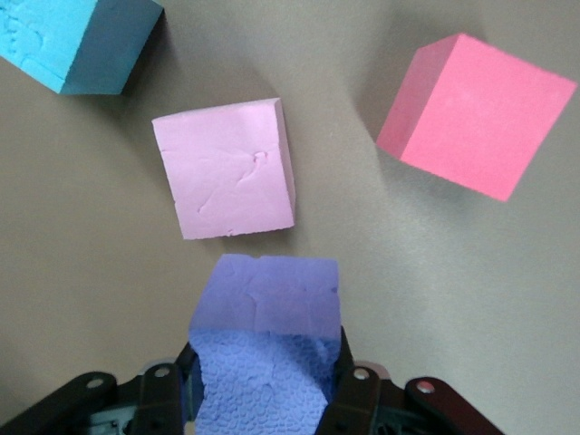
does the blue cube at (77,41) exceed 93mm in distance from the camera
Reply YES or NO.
YES

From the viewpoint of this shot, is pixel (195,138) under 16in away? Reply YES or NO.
YES

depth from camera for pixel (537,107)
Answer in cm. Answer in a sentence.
Pixel (537,107) lies at roughly 15.8cm from the camera.

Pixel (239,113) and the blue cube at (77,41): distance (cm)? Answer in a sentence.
The segment joining pixel (239,113) and the blue cube at (77,41) has a length of 7.9cm.

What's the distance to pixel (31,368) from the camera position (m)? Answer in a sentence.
The distance from the camera to pixel (31,368) is 0.299m.

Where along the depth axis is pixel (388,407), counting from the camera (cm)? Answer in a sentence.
The camera sees pixel (388,407) at a depth of 10.6cm.

